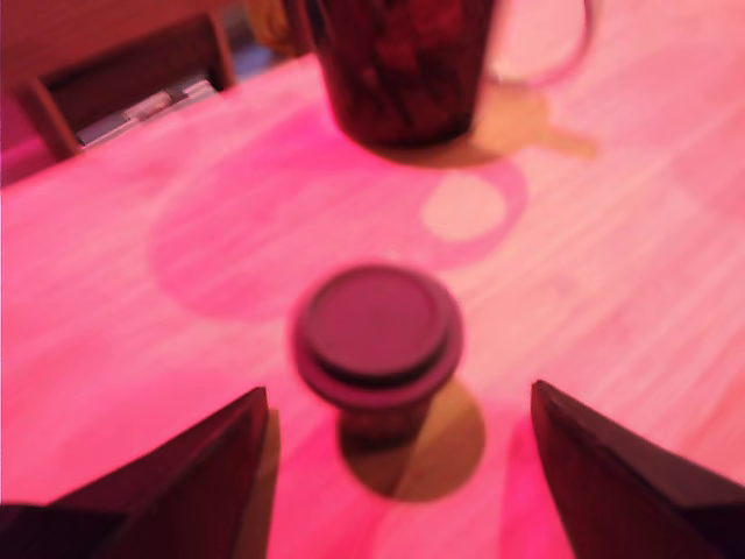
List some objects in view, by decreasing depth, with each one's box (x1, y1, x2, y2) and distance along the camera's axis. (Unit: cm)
dark mug: [301, 0, 504, 147]; 17.9 cm
dark round knob: [293, 264, 462, 429]; 9.9 cm

